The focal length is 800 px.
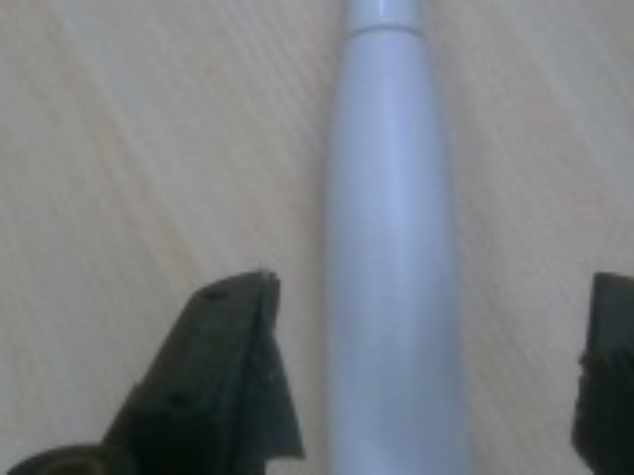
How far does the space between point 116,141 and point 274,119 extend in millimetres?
33

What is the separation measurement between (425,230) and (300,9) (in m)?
0.058

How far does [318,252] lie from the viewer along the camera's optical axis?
0.535ft

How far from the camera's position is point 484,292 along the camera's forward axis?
6.31 inches

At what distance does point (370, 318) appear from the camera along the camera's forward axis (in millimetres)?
141

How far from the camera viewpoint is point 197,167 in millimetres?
167

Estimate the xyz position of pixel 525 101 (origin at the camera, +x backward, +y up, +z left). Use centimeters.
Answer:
(-16.6, 2.8, -4.3)

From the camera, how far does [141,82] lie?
0.171 metres

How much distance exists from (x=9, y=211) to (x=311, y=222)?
0.204 feet

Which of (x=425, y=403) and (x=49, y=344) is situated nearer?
(x=425, y=403)

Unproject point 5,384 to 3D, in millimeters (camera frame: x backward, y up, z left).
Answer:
(-162, -30, 62)

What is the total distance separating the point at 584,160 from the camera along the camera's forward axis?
16.3 centimetres

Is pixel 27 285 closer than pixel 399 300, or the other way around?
pixel 399 300

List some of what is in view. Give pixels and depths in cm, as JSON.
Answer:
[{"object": "toothbrush", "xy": [388, 392], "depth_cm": 13.7}]

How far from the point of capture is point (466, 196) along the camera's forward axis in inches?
6.43

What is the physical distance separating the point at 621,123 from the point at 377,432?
83 mm

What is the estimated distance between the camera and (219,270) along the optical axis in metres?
0.163
